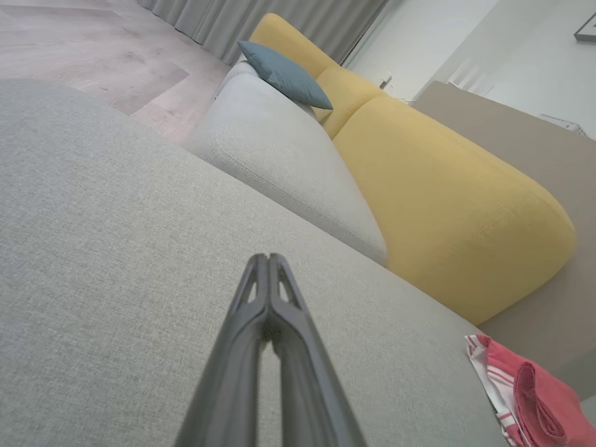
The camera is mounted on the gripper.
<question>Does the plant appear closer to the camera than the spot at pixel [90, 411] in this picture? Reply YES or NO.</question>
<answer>not in view</answer>
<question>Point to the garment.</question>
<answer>[533, 391]</answer>
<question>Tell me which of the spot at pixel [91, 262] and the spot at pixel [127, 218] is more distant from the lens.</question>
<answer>the spot at pixel [127, 218]</answer>
